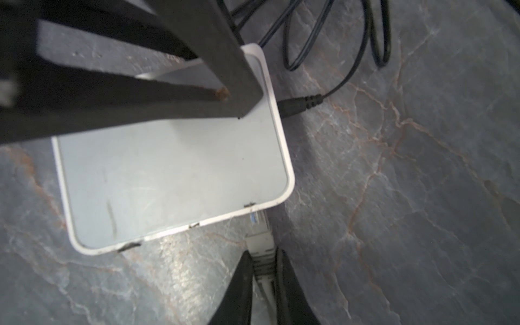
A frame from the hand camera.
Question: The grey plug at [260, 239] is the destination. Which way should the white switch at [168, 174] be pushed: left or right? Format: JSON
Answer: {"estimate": "right"}

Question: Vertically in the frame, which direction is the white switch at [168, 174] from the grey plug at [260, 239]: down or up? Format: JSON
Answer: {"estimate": "up"}

